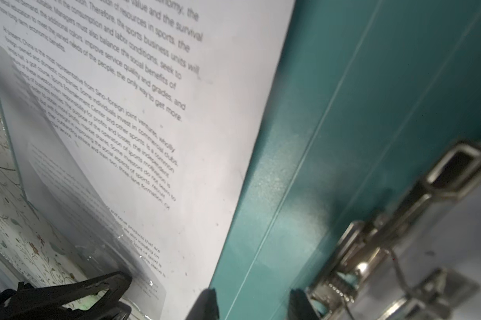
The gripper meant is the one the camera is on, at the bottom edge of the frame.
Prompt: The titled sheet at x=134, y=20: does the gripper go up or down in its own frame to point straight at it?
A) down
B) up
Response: B)

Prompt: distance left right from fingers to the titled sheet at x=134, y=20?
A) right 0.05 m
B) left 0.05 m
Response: B)

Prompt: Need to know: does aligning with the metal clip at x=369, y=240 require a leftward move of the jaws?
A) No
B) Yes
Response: A)

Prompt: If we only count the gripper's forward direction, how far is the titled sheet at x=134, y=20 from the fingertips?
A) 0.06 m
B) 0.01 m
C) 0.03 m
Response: A)

